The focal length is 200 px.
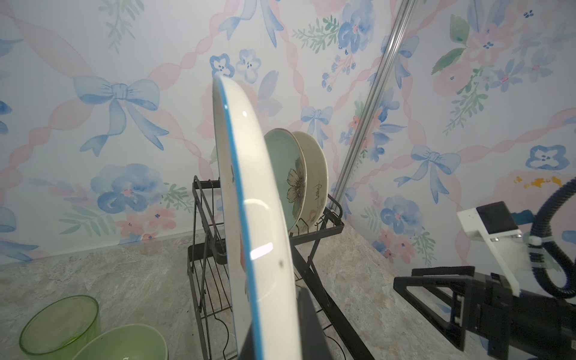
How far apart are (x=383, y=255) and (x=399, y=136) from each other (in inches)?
17.54

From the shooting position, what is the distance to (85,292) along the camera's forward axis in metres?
0.431

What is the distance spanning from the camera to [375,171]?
32.71 inches

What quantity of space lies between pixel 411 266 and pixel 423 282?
0.608 m

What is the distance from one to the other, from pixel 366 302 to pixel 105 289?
64.8 centimetres

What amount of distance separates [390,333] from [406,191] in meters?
0.435

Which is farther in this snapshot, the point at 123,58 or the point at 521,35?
the point at 521,35

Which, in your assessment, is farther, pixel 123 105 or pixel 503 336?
pixel 123 105

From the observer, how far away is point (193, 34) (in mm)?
452

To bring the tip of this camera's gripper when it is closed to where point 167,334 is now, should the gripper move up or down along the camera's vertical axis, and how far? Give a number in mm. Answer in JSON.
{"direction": "down", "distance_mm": 229}

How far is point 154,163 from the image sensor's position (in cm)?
52.7

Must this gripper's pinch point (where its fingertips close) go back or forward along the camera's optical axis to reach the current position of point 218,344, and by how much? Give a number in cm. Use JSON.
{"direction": "forward", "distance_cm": 29.2}

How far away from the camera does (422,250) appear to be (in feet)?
2.298

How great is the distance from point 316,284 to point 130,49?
2.106 ft

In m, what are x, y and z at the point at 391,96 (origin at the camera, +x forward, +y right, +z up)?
(0.757, 0.408, 0.312)

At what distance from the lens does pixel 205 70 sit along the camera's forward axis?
0.495 meters

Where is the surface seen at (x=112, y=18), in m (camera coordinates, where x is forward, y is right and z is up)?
(0.380, -0.323, 0.294)

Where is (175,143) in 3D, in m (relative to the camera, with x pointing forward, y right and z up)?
(0.531, -0.286, 0.101)

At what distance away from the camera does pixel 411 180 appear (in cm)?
71.7

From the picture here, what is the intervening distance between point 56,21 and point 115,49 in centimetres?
8.0

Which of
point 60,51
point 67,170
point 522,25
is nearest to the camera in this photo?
point 60,51

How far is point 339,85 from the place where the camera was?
716 mm

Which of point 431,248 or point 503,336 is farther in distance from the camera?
point 431,248

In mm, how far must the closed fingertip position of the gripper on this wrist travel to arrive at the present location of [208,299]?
442

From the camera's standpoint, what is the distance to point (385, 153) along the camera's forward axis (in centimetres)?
79.3

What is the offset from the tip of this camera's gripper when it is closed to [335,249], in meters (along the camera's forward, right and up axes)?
(0.638, 0.190, -0.168)

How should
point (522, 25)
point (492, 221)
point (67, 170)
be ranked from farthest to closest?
point (522, 25) → point (67, 170) → point (492, 221)
